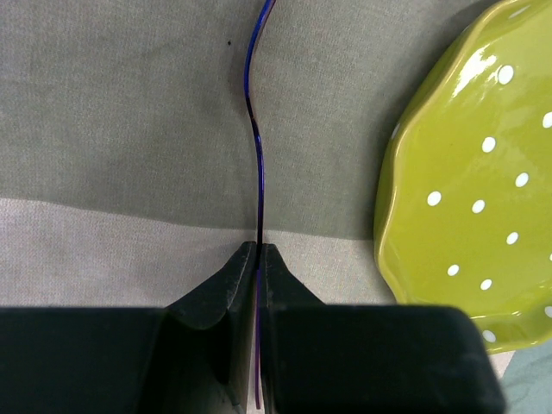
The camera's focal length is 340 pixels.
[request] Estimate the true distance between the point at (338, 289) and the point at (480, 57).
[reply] 4.8 in.
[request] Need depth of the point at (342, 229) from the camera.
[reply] 6.3 in.
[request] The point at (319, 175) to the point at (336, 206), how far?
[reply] 0.7 in.
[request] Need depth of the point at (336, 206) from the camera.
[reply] 6.1 in.
